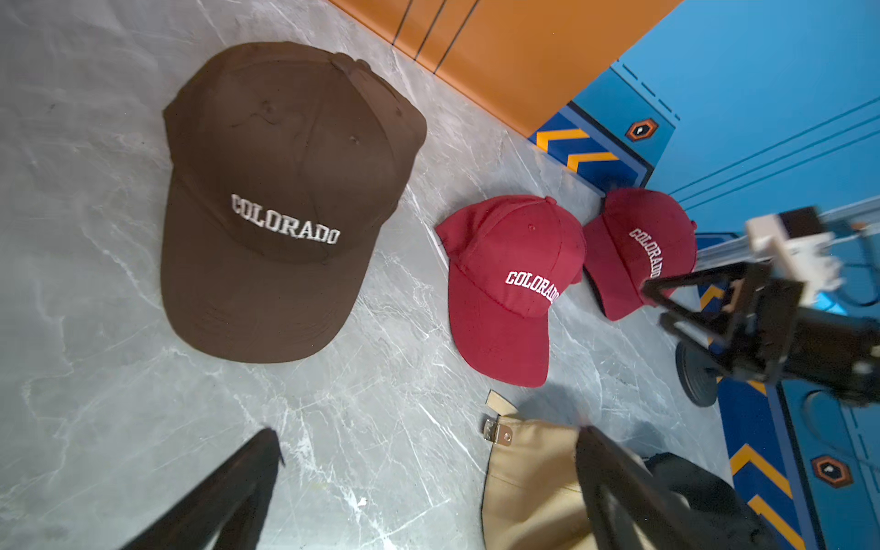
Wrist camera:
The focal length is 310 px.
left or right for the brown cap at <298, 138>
left
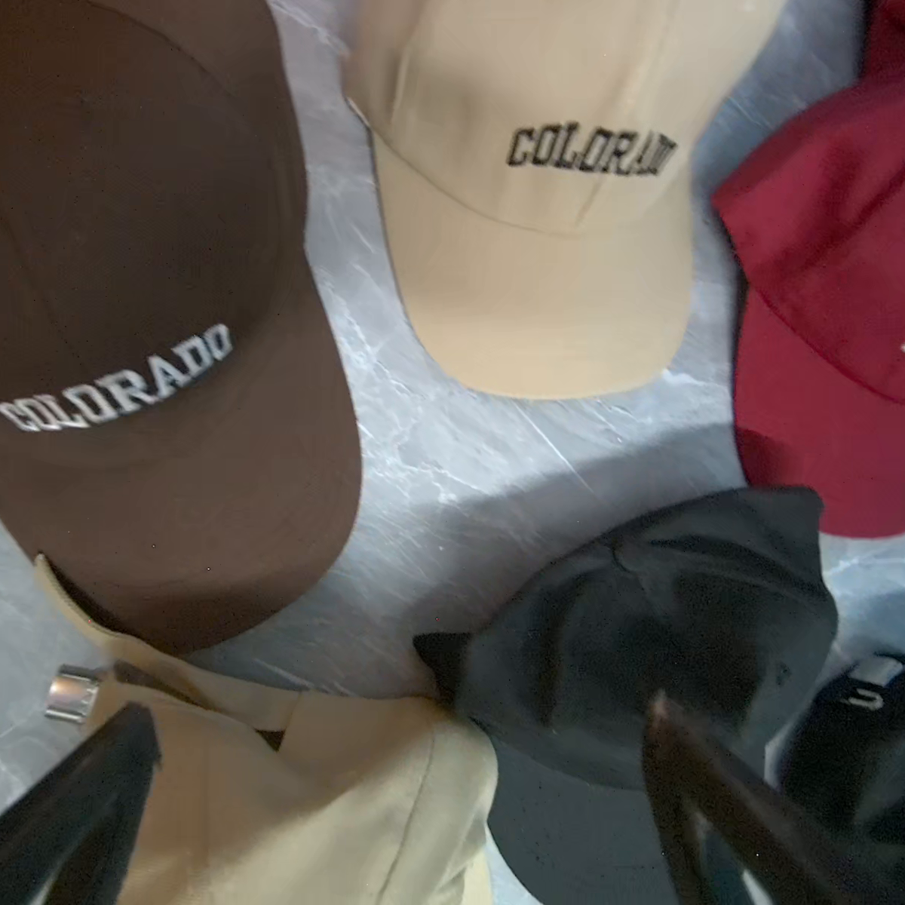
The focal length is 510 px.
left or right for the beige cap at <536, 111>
right
